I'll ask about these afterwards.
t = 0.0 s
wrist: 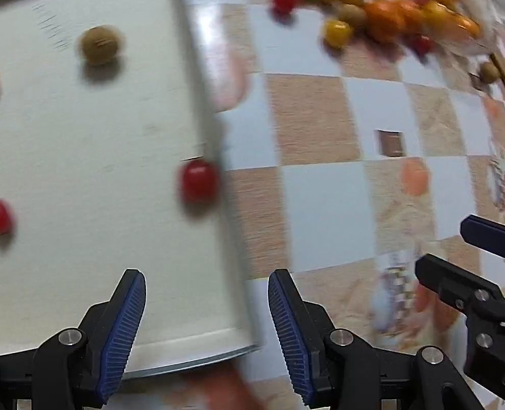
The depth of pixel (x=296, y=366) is 7.9 centimeters.
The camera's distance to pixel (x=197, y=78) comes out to 17.5 centimeters.
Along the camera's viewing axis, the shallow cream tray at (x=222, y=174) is 16.0 centimeters out.
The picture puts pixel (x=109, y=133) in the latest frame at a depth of 17.2 centimeters.
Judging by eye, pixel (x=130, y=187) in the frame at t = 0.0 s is 17.2 centimeters from the camera.
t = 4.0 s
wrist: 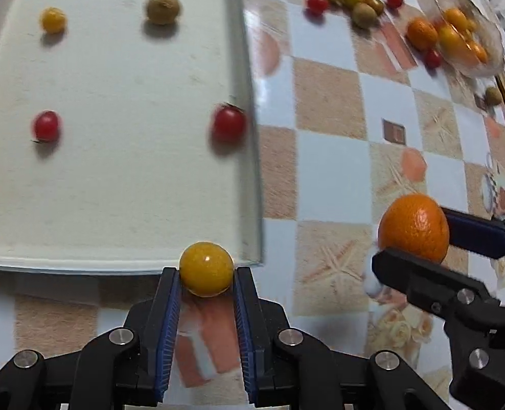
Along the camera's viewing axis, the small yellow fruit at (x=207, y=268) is 11.6 centimeters out.
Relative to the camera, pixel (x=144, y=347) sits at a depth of 7.5 centimeters.
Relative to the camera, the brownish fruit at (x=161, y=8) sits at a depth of 19.3 centimeters.
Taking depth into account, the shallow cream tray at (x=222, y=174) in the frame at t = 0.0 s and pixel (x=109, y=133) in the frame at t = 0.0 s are 7.6 centimeters apart.
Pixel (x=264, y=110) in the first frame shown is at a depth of 20.2 centimeters.
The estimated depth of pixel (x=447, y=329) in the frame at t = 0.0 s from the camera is 21.7 centimeters.
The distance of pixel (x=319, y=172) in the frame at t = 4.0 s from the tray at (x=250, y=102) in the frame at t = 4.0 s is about 7.5 centimeters.
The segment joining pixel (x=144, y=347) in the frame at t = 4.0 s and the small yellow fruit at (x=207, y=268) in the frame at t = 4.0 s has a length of 4.4 centimeters.
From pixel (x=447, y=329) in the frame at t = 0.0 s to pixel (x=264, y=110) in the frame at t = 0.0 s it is 23.3 centimeters.
